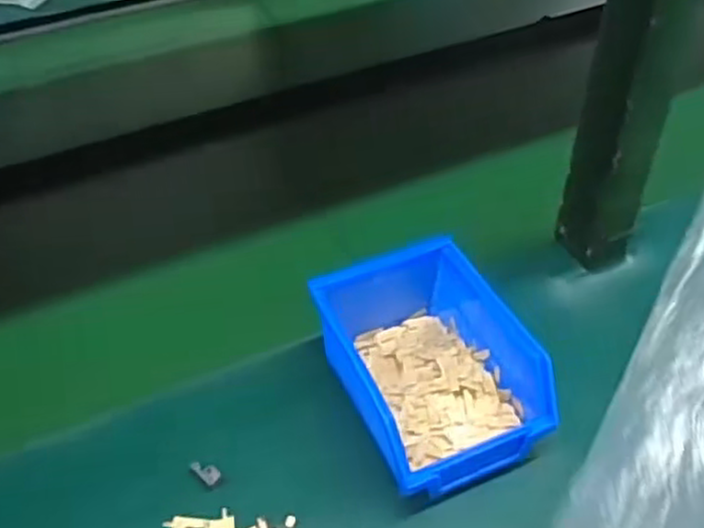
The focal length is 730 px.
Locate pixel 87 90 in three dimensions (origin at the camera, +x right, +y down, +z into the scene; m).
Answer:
(-0.384, -0.252, 1.061)

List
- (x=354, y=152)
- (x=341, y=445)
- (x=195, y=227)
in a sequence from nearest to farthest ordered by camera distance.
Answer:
(x=341, y=445), (x=195, y=227), (x=354, y=152)

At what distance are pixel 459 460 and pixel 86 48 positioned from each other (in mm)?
862

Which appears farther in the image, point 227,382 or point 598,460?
point 227,382

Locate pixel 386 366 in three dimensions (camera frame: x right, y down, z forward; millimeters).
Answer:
(23, 70, 500)

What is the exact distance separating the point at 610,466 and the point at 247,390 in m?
0.233

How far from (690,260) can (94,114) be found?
884 millimetres

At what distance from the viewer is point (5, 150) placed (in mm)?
1034

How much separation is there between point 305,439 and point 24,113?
0.779 metres

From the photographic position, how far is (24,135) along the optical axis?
1041 millimetres

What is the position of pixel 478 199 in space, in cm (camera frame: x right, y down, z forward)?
(12.0, -6.2, 69.8)

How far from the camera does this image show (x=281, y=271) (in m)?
0.669

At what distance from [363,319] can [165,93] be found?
0.712 metres

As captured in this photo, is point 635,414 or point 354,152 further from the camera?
point 354,152

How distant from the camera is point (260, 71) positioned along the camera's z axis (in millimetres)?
1117

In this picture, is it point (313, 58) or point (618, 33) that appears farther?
point (313, 58)

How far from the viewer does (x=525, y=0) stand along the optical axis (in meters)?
1.140

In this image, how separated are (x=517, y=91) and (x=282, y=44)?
0.363m

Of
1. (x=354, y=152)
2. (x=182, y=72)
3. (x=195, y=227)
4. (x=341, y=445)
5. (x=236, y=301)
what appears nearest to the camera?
(x=341, y=445)

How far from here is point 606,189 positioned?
0.519m

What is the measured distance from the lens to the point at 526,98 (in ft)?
3.210

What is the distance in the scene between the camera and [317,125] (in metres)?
0.977

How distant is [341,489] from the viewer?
1.471 feet
